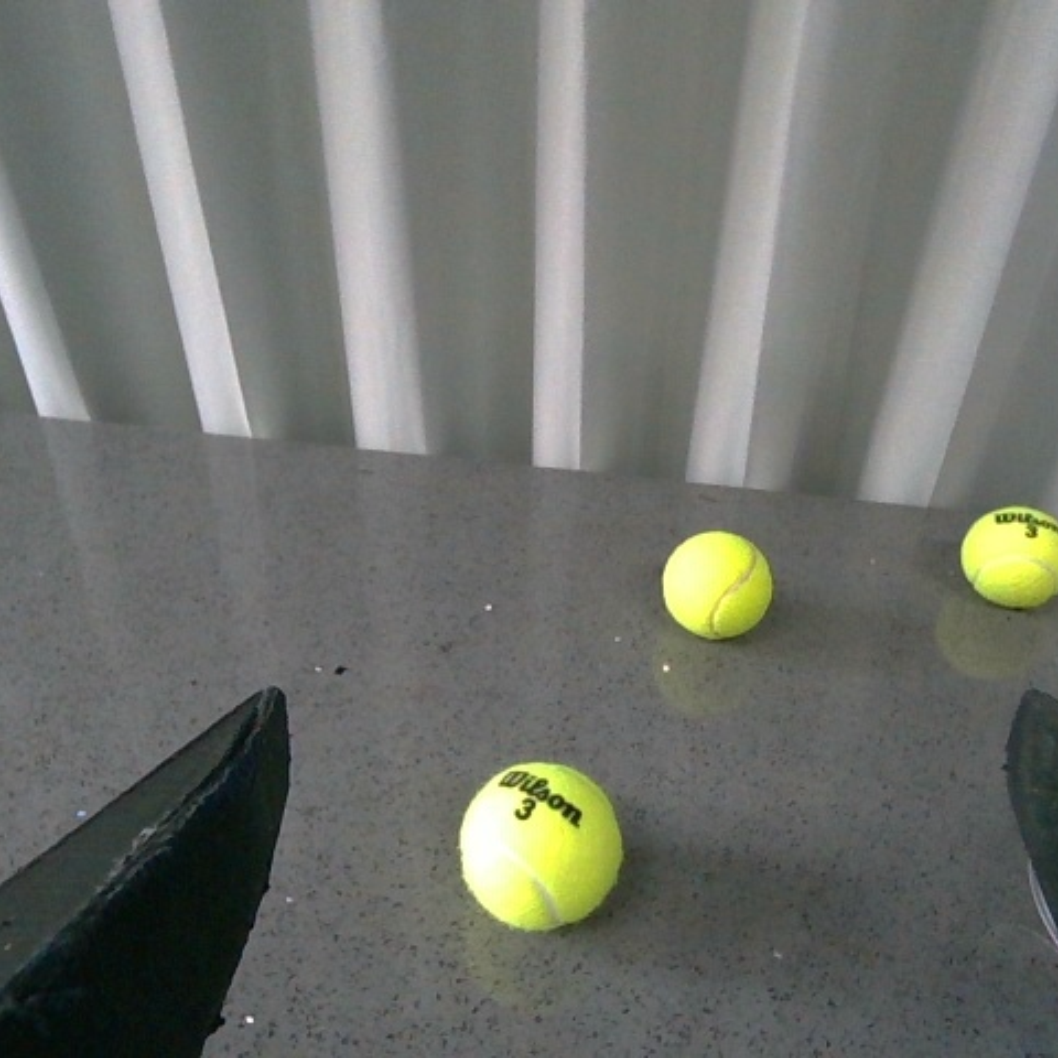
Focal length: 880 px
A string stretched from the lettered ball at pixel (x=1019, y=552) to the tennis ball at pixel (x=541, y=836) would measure 40 cm.
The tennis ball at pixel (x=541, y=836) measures 7 cm across.
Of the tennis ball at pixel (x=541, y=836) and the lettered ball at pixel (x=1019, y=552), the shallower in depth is the tennis ball.
